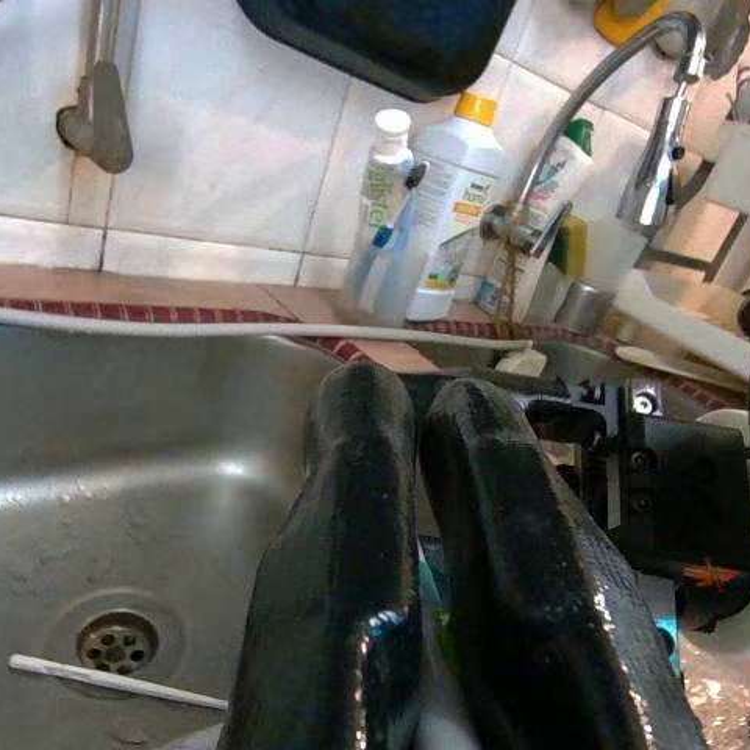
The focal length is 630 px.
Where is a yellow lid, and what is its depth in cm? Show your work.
Pixel: (474, 108)
Opposite edges: (458, 102), (494, 114)
Apparent size = √((494 - 458)² + (114 - 102)²) = 38 px
Physical size ≈ 3.7 cm
Distance = focal length × physical size / apparent size = 630 × 3.7 / 38 = 61.3 cm
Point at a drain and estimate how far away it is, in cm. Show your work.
Pixel: (121, 641)
Opposite edges: (79, 633), (157, 649)
Apparent size = √((157 - 79)² + (649 - 633)²) = 80 px
Physical size ≈ 5.0 cm
Distance = focal length × physical size / apparent size = 630 × 5.0 / 80 = 39.4 cm
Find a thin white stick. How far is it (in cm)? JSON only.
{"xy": [19, 663], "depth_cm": 36.8}
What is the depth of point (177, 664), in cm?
40.8
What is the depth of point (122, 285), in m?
0.508
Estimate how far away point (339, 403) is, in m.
0.091
